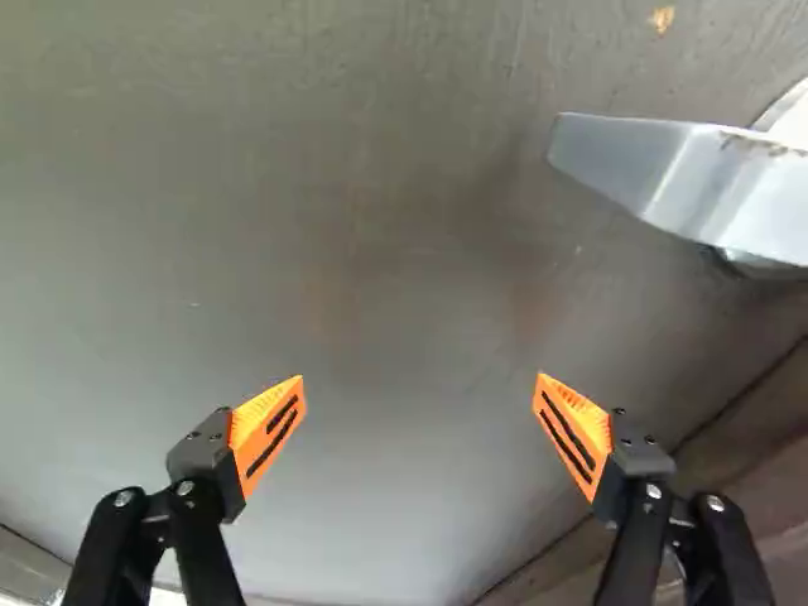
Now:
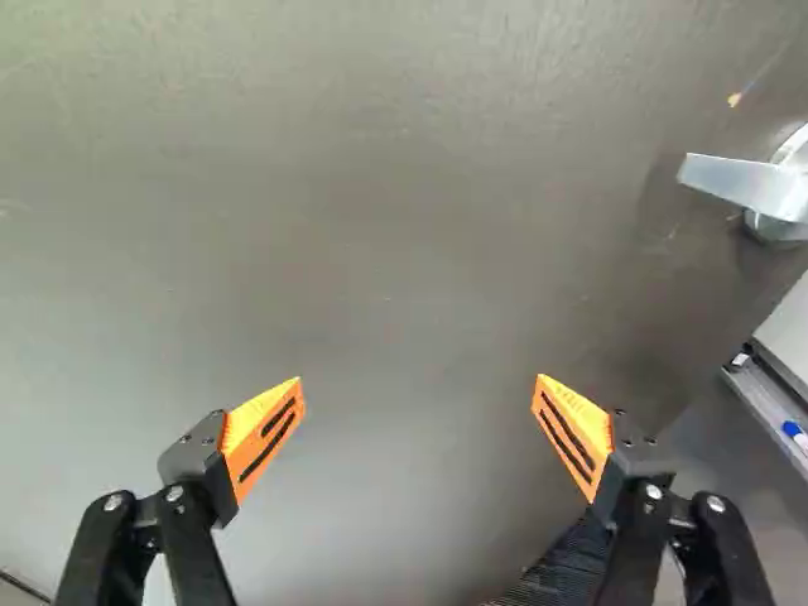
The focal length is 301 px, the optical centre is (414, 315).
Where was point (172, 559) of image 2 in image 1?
on the gripper
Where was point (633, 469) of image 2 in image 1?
on the gripper
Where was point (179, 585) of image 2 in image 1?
on the gripper
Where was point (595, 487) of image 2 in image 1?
on the gripper
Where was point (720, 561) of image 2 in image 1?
on the gripper
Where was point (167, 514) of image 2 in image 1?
on the gripper
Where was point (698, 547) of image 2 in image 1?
on the gripper
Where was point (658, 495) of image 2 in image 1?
on the gripper
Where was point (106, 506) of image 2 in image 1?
on the gripper
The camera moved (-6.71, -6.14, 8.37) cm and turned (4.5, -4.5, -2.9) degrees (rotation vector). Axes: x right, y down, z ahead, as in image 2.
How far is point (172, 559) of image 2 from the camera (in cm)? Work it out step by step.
Match in image 1: it moves with the camera, so can't triangulate
Estimated depth ≈ 8.4 cm
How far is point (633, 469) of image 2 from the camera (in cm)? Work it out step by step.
Match in image 1: it moves with the camera, so can't triangulate
Estimated depth ≈ 10.8 cm
